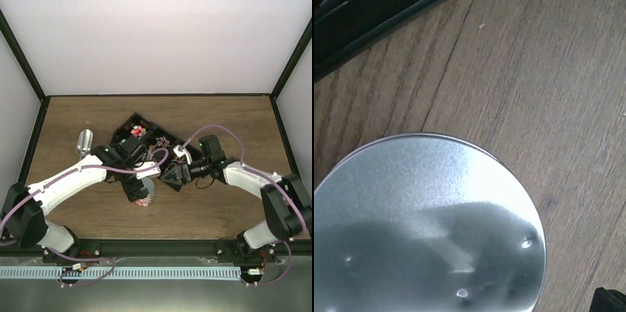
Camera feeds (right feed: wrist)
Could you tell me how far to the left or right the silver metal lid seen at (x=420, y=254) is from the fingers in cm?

left by 0.4

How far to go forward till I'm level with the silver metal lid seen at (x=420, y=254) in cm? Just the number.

2.0

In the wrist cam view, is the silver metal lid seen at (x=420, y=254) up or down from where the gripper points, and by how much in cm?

up by 0.5

